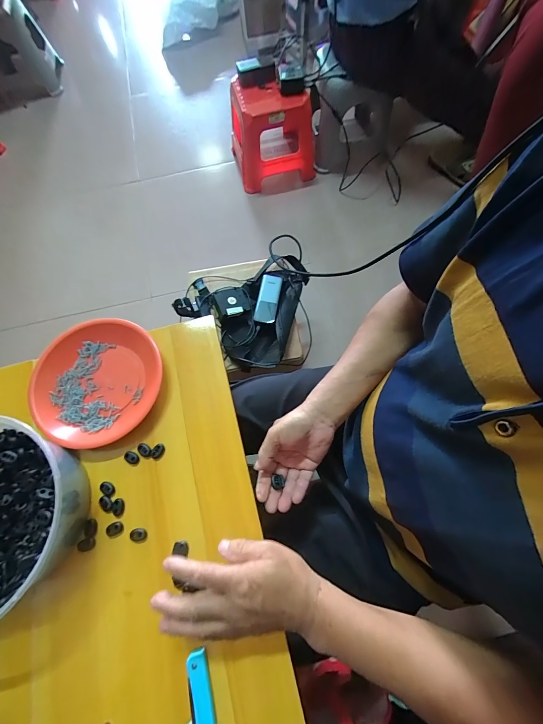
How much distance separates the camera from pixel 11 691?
14.20 inches

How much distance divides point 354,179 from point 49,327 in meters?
1.353

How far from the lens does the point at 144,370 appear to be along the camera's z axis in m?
0.481

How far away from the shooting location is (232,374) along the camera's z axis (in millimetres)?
785

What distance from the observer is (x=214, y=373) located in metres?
0.497

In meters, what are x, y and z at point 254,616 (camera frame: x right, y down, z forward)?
(-0.017, 0.255, 0.306)

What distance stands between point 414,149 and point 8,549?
1.702m

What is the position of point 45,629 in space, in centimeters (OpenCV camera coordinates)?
(-27.9, 33.1, 37.9)

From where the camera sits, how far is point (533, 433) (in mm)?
185

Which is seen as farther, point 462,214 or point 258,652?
point 258,652

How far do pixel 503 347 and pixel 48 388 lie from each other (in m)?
0.566

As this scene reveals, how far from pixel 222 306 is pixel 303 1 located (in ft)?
6.074

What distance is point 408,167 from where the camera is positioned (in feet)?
4.323

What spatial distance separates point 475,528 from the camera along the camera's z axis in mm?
230

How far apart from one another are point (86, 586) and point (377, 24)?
1.629 metres

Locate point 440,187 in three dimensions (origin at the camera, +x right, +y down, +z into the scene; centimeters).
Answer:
(79.1, -81.6, 142.8)

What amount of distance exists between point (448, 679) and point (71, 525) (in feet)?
1.441

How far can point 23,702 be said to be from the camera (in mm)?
358

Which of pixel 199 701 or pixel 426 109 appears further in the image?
pixel 426 109

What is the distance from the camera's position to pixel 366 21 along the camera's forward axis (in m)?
1.000

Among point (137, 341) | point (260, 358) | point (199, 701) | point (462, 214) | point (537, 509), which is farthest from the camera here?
point (260, 358)

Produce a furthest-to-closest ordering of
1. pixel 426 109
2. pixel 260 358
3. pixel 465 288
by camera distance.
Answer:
pixel 426 109 → pixel 260 358 → pixel 465 288

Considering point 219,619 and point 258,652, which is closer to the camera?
point 219,619
